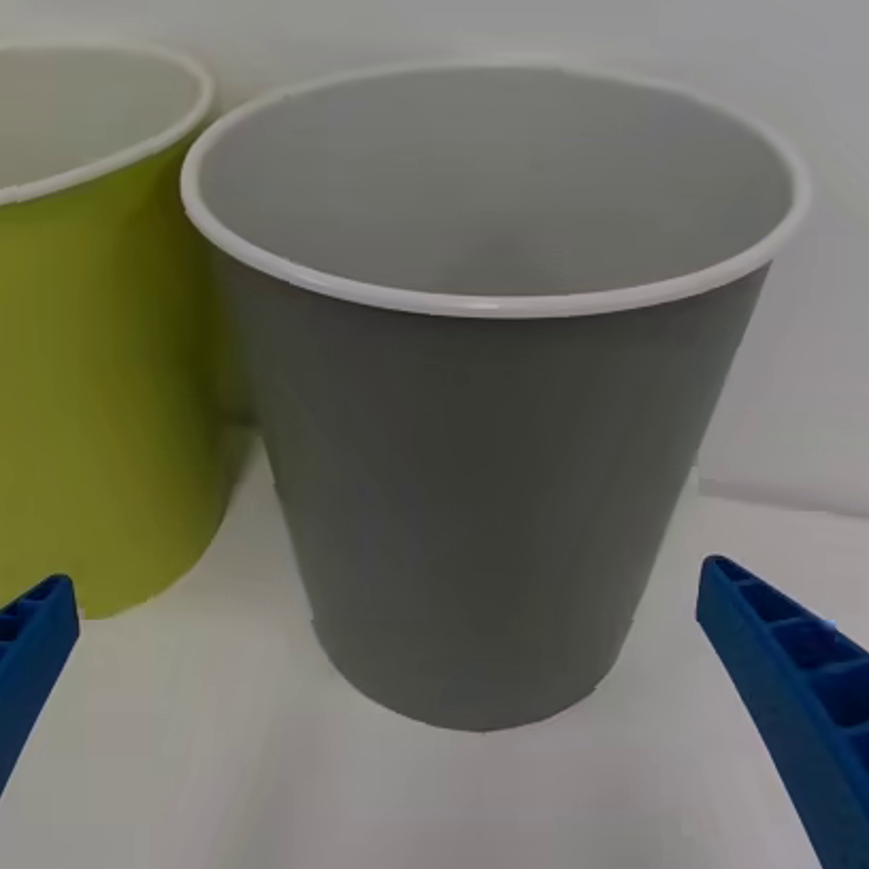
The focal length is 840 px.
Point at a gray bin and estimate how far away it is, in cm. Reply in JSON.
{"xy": [482, 373], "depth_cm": 21.9}
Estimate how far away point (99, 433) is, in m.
0.343
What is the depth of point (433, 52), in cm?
36.5
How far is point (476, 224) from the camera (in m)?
0.401
